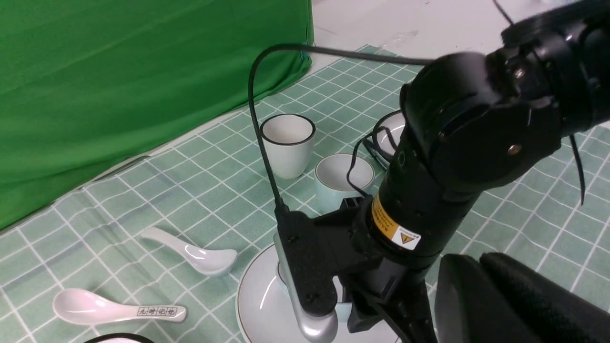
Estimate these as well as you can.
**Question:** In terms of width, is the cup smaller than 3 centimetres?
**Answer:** No

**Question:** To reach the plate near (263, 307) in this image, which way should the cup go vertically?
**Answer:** down

